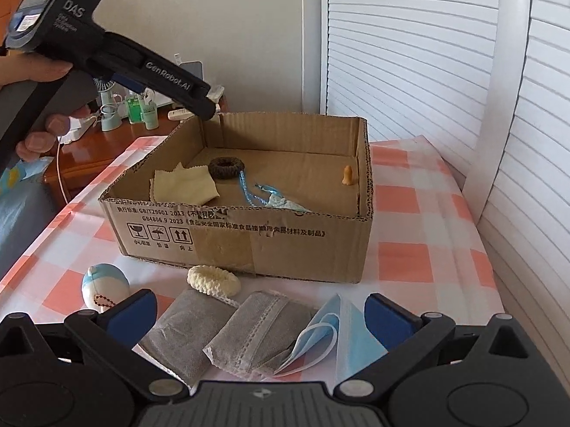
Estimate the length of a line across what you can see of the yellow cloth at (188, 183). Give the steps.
True size: about 7.8 cm
Endpoints: (150, 181), (215, 185)
Size in pixels = sqrt((215 - 150)^2 + (185 - 181)^2) = 65 px
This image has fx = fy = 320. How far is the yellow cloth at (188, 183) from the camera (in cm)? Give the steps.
Distance = focal length * true size / size in pixels = 320 * 7.8 / 65 = 38.4 cm
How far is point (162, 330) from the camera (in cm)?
23.5
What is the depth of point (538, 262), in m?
0.268
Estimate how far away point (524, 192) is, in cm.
28.5
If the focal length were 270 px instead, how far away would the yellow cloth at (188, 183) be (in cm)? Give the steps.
Distance = focal length * true size / size in pixels = 270 * 7.8 / 65 = 32.4 cm
